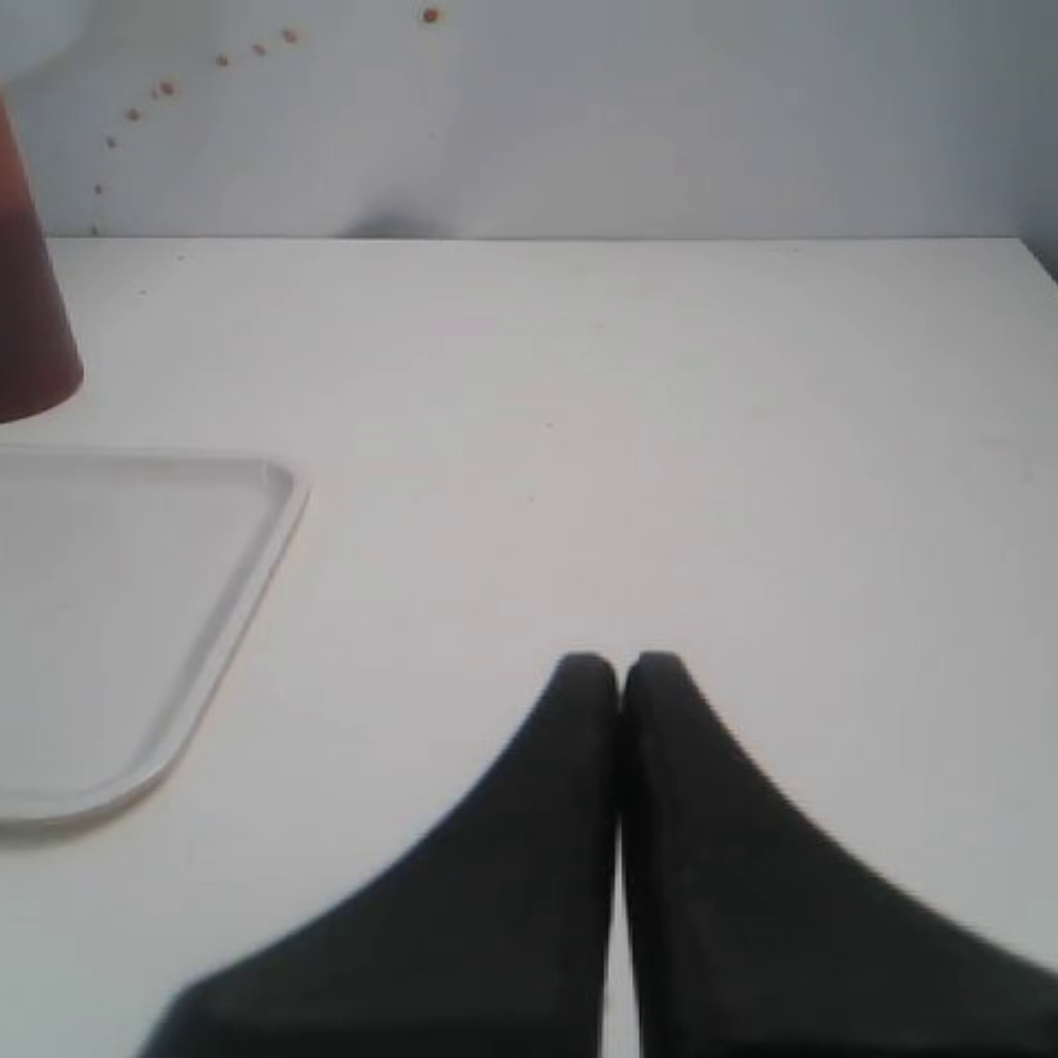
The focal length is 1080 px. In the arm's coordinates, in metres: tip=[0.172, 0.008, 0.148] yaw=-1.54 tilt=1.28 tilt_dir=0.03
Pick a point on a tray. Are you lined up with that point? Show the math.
Tray: at (73, 629)
Where the gripper would land if lowered vertically: below the image
Offset right in the image ≈ -0.187 m
Offset up in the image ≈ 0.209 m
Image right, in the arm's axes = (cos(yaw), sin(yaw)) = (cos(-1.54), sin(-1.54)) = (0.031, -1.000)
Image up, in the arm's axes = (-sin(yaw), cos(yaw)) = (1.000, 0.031)
Move = offset right × image right + offset up × image up = -0.187 × (0.031, -1.000) + 0.209 × (1.000, 0.031) = (0.203, 0.193) m
Goal = tip + move = (0.172, 0.008) + (0.203, 0.193) = (0.375, 0.201) m
Length of the move = √(0.203² + 0.193²) = 0.280 m
Lined up (within 0.02 m)? 0.280 ≥ 0.02, so no
